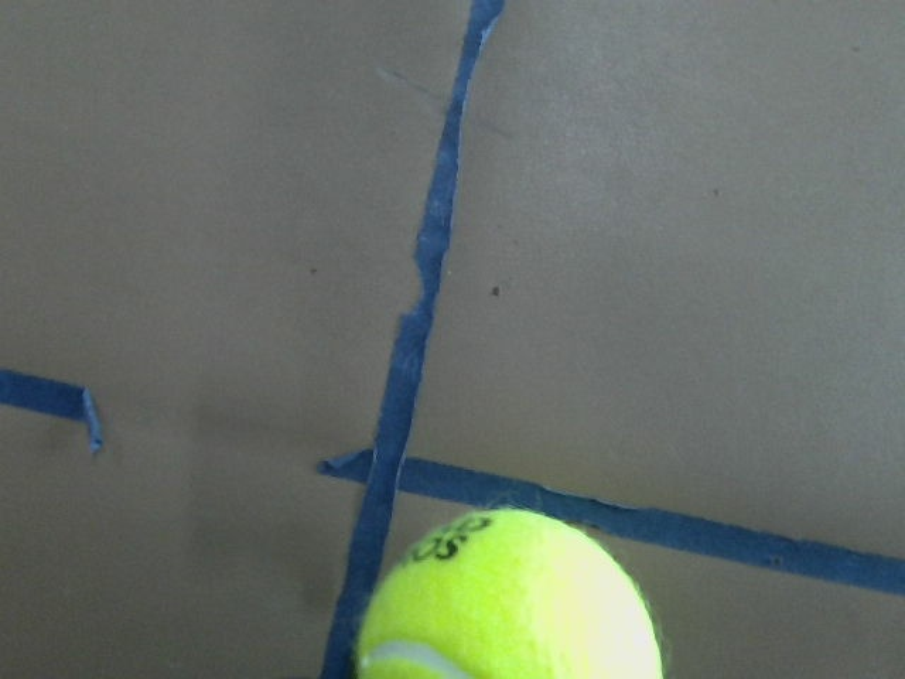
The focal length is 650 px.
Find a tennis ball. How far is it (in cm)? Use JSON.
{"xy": [506, 594], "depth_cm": 13.0}
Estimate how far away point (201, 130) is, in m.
0.207
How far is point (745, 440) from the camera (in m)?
0.193
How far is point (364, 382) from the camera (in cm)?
19.6
